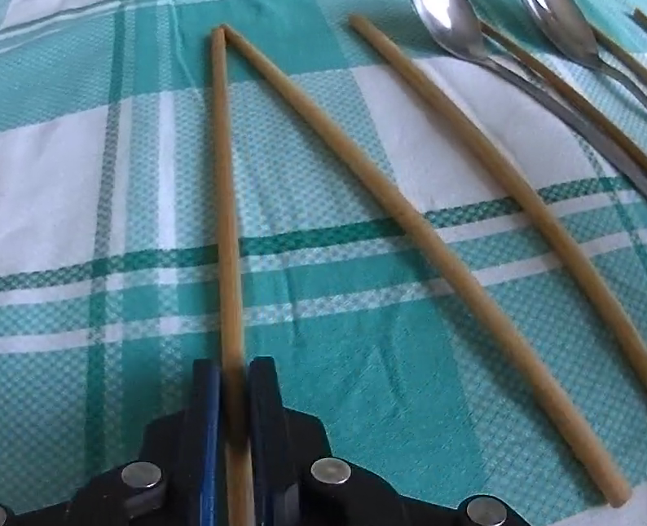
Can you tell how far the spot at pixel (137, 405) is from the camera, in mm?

123 millimetres

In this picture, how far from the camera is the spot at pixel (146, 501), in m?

0.068 metres

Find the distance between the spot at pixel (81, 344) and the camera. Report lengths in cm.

13.2 centimetres

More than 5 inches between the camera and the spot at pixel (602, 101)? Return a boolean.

true

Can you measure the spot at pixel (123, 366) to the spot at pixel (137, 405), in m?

0.012 metres

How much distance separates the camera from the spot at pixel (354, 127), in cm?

17.8 centimetres

